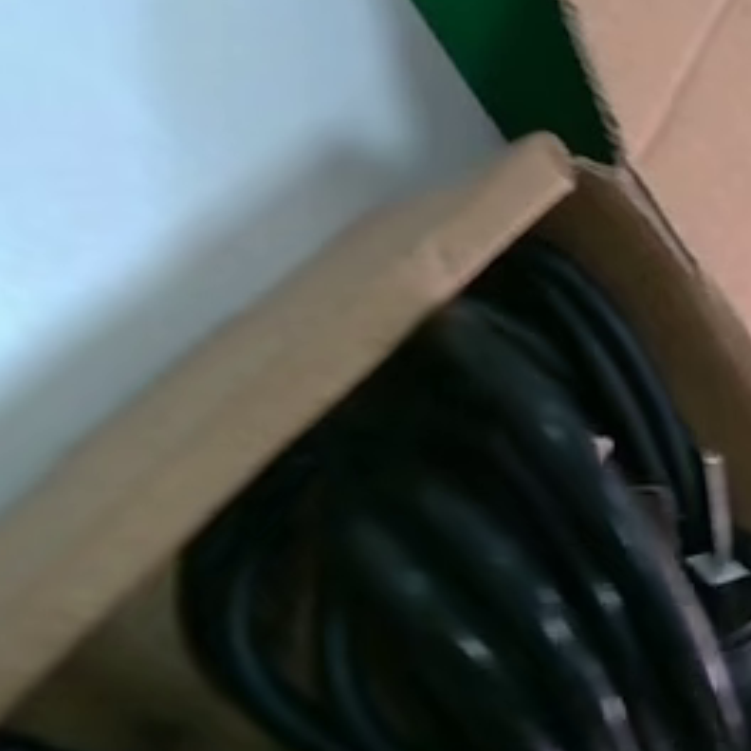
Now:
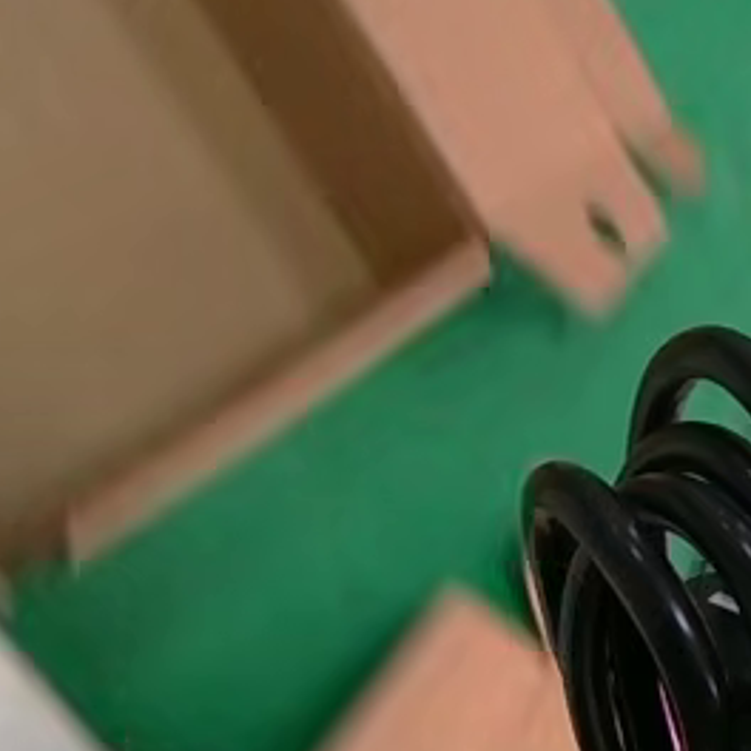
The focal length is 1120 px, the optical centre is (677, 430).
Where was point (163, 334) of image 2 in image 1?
out of view
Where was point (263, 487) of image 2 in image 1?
out of view
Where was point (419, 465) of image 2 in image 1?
out of view
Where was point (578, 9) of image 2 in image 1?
out of view
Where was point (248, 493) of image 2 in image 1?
out of view
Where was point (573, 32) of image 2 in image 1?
out of view
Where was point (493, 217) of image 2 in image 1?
out of view
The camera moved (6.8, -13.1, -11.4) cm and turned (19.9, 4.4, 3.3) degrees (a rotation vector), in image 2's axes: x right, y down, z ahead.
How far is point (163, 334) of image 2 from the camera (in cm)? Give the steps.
Match in image 1: out of view, so can't triangulate
Depth ≈ 33.6 cm
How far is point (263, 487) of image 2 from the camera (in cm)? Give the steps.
Match in image 1: out of view, so can't triangulate
Depth ≈ 35.1 cm
